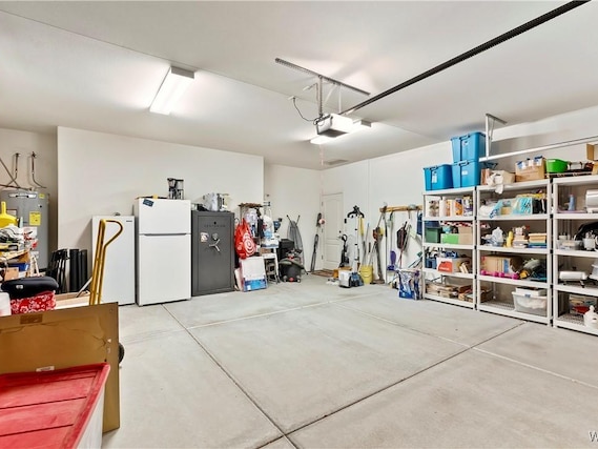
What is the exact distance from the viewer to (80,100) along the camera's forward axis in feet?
12.7

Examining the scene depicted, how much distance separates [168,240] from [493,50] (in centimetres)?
508

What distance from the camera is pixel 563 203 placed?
3982 mm

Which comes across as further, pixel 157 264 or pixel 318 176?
pixel 318 176

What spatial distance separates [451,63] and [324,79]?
4.06 feet

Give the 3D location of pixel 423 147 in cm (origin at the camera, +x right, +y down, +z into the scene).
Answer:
(256, -158, 599)

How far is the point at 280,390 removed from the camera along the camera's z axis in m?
2.32

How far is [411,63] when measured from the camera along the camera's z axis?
9.37 ft

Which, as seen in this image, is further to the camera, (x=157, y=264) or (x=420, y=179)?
(x=420, y=179)

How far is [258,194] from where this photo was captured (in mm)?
6921

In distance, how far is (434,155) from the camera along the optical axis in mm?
5791

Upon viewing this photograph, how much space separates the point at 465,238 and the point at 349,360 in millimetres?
3090

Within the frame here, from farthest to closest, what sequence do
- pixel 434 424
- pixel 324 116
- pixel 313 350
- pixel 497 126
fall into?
1. pixel 497 126
2. pixel 324 116
3. pixel 313 350
4. pixel 434 424

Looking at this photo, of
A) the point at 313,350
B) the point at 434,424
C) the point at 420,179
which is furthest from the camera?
the point at 420,179

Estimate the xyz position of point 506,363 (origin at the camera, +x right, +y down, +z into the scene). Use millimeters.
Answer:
(1923, 1285, 2664)

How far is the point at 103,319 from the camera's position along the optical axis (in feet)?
6.01

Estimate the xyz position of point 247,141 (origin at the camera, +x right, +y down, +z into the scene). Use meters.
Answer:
(-0.97, -1.59, 5.71)

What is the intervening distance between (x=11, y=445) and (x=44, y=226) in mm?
5076

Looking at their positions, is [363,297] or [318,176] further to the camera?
[318,176]

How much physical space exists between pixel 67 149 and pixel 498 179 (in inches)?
268

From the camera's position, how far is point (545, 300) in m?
3.73

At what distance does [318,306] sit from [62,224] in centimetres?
439

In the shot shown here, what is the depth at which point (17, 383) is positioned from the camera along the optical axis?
4.87 ft
